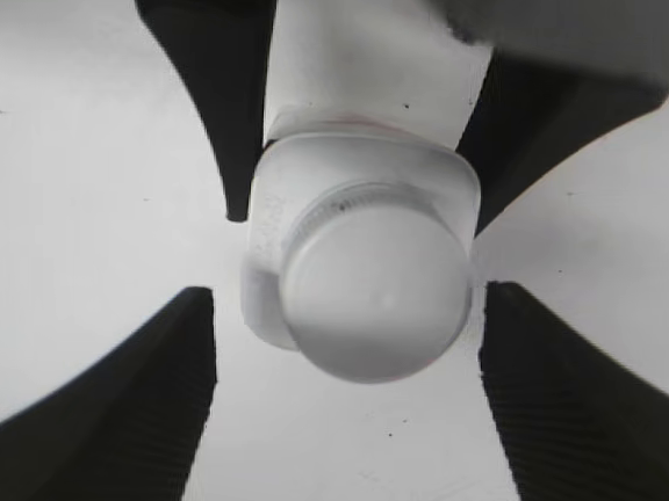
(1) What lateral offset do the fingertips have to make up to be aligned with the cap at (373, 290) in millimetres? Digits only. Use signs: + is left.
Solution: -4
(2) vertical gripper-frame offset to the cap at (373, 290) in millimetres? Digits only. Count down as positive.
Solution: -9
(3) How far does the camera sit from the cap at (373, 290) in millimetres? Digits only.
Solution: 118
